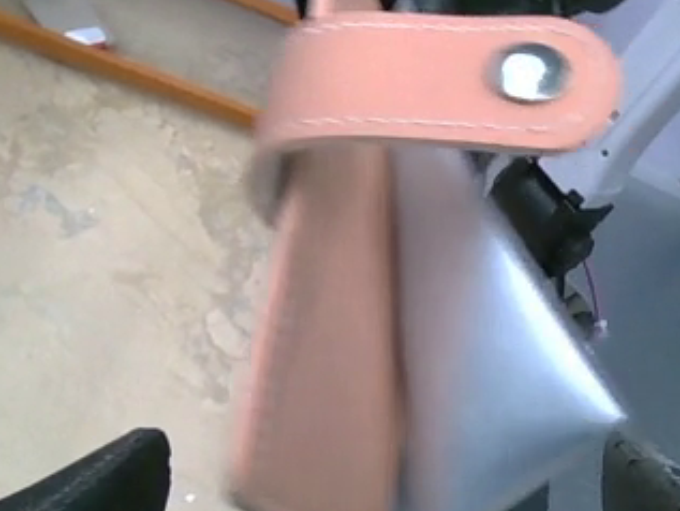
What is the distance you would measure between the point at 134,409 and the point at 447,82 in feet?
1.60

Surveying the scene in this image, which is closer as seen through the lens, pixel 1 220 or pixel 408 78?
pixel 408 78

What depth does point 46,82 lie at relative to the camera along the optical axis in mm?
722

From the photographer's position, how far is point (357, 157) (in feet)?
0.44

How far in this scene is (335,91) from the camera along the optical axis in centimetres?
11.5

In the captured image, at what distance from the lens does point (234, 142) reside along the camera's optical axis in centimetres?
75.3

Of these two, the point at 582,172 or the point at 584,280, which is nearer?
the point at 582,172

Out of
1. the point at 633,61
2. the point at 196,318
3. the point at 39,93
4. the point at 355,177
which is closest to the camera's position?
the point at 355,177

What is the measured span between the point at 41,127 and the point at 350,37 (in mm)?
620

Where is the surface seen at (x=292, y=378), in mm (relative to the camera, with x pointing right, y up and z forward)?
(-6, -17, 115)

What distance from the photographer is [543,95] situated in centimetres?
10.8

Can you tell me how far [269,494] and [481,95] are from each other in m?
0.06

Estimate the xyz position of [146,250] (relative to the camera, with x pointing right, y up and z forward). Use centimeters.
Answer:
(-14.3, 0.3, 64.7)

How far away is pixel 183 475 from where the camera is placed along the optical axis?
0.54 metres

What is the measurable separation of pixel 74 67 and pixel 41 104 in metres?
0.05

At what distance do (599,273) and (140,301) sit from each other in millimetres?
439

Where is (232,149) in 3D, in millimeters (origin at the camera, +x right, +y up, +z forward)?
(-91, 91, 746)

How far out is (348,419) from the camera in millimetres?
126

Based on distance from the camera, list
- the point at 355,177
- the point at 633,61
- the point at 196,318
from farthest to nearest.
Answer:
the point at 196,318, the point at 633,61, the point at 355,177

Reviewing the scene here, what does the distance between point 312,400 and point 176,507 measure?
0.44m

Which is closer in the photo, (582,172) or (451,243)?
(451,243)

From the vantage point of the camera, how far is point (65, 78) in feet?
2.40

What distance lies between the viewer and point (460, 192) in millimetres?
149
